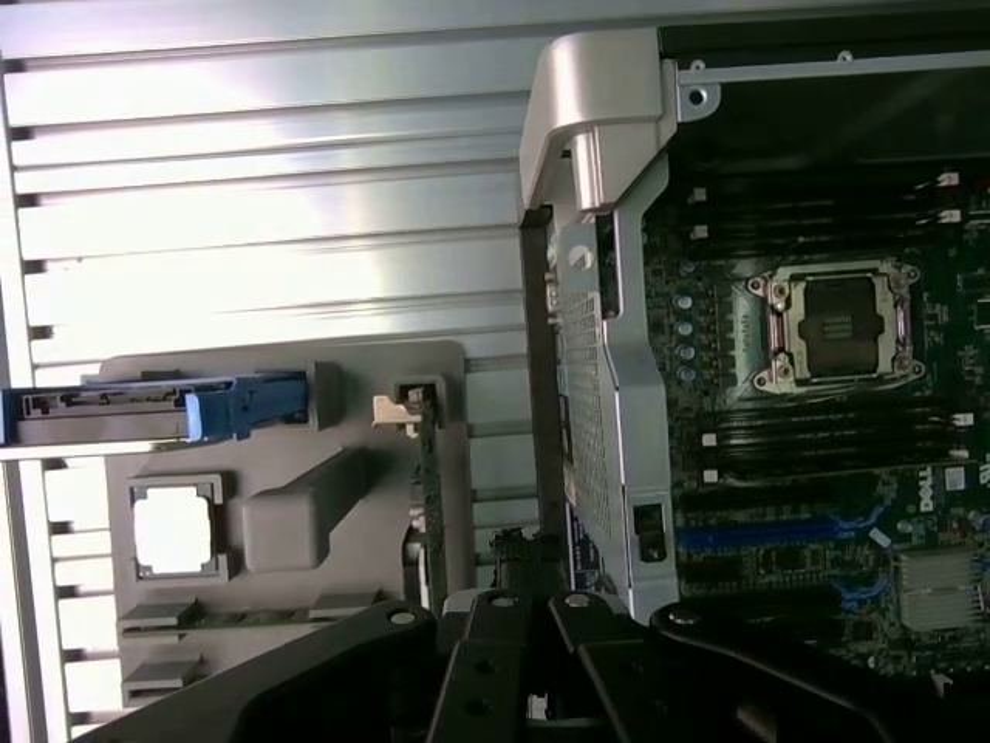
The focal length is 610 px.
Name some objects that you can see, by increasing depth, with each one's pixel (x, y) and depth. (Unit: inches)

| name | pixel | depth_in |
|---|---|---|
| gray parts tray | [174, 632] | 13.3 |
| open computer chassis | [768, 287] | 13.8 |
| green expansion card | [822, 349] | 13.8 |

